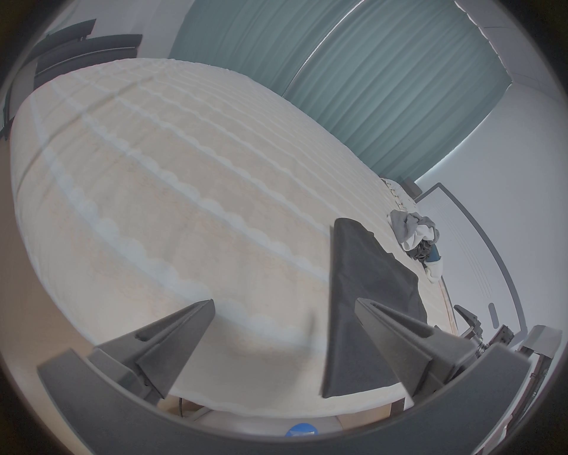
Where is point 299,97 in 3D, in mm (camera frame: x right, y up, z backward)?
(163, 1263, -1206)

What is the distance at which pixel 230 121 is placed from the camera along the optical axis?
10.37 inches

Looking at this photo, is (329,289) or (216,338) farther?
(329,289)

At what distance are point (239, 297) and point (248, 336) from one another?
3.0 cm

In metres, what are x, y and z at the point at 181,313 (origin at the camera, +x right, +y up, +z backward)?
(-0.053, -0.045, -0.066)

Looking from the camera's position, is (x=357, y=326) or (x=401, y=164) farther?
(x=401, y=164)

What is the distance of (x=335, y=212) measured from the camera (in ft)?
0.92

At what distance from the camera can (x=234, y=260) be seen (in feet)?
0.41

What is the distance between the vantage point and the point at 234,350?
86mm

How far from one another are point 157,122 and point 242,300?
0.853 ft

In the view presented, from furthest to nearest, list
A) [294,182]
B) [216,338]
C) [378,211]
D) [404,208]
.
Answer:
[404,208] > [378,211] > [294,182] > [216,338]

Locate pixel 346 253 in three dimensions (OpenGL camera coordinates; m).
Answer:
(0.086, -0.034, -0.196)

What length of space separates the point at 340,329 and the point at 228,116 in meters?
0.40

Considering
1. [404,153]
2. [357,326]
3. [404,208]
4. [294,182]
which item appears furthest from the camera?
[404,153]

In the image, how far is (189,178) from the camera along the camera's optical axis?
0.14 m

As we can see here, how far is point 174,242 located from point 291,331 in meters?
0.12

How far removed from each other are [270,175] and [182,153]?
0.419 ft

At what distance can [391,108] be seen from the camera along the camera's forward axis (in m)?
1.04

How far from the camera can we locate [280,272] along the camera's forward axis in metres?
0.14

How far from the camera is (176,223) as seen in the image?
11.2cm

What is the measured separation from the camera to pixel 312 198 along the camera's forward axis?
0.26m

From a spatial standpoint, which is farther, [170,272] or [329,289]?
[329,289]

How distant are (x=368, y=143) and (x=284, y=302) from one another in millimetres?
1762
